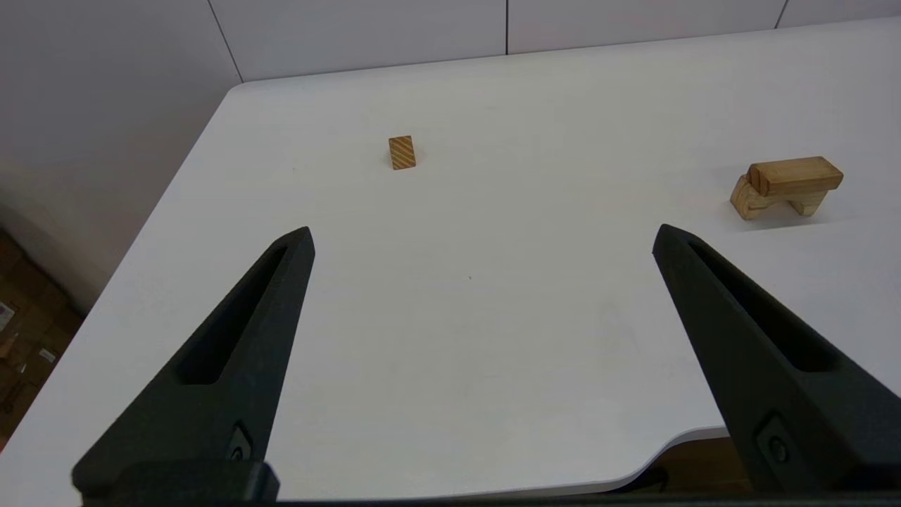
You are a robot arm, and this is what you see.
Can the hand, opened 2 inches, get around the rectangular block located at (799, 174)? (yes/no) yes
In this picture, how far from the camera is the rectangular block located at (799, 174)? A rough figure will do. 14 inches.
